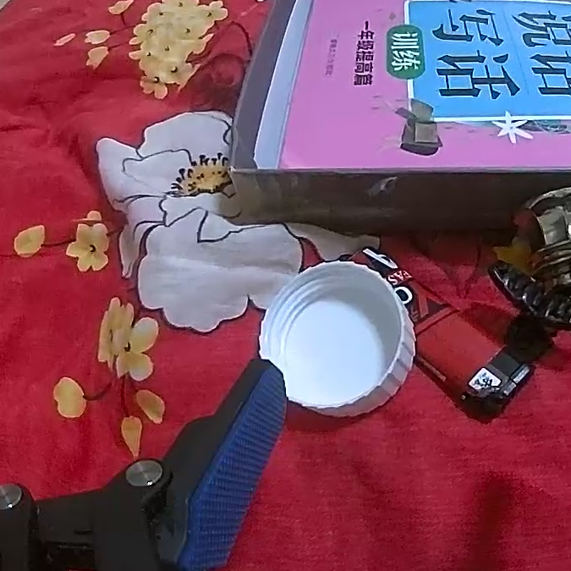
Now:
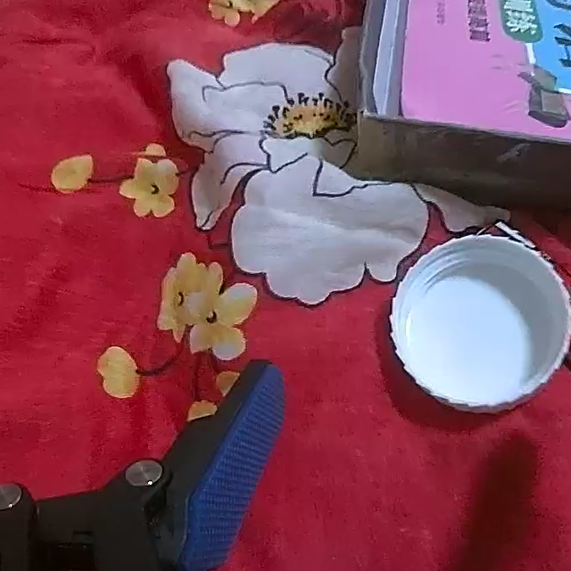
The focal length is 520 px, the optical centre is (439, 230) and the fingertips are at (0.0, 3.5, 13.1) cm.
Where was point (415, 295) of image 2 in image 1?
[285, 319]
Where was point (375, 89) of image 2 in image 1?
[258, 145]
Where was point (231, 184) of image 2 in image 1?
[137, 239]
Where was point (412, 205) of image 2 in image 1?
[284, 243]
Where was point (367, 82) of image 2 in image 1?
[242, 142]
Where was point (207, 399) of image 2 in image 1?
[134, 415]
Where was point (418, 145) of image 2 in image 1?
[283, 191]
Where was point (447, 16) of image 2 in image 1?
[335, 66]
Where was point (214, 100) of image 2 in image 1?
[133, 169]
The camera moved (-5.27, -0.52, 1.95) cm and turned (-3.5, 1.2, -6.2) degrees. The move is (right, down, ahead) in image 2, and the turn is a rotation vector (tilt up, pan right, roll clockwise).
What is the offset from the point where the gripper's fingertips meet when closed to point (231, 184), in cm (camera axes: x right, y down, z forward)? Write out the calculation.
Match in image 1: (137, 239)
Lens distortion: too large to triangulate
Depth ≈ 15.1 cm
Right of the camera ≈ -6.4 cm
Down from the camera ≈ -1.4 cm
From the fingertips = (right, down, depth) - fingertips = (-6.4, -1.4, 15.1) - (0.0, 3.5, 13.1) = (-6.4, -4.9, 2.0) cm
Would the fingertips close on that exact spot? no
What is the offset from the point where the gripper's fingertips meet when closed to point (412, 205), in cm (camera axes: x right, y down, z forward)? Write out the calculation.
Match in image 1: (284, 243)
Lens distortion: small
With the camera's turn undone = (284, 243) rotated by (3.5, -1.2, 6.2) degrees = (273, 194)
Shift in x = 273 - 412 = -139 px
Pixels from centre = 273 - 439 = -166 px
Depth = (focal length · move right - pixels from centre · move ahead) / shift = (520 · (-5.27) - (-166) · 1.95) / (-139) = (-2740.4 - (-323.7)) / (-139) = -2416.7 / (-139) = 17.4 cm
Right of the camera = (x - centre x) · depth / focal length = (412 - 439) · 17.4 / 520 = -0.9 cm
Down from the camera = (y - centre y) · depth / focal length = (205 - 230) · 17.4 / 520 = -0.8 cm
From the fingertips = (right, down, depth) - fingertips = (-0.9, -0.8, 17.4) - (0.0, 3.5, 13.1) = (-0.9, -4.3, 4.3) cm
Would the fingertips close on that exact spot? no
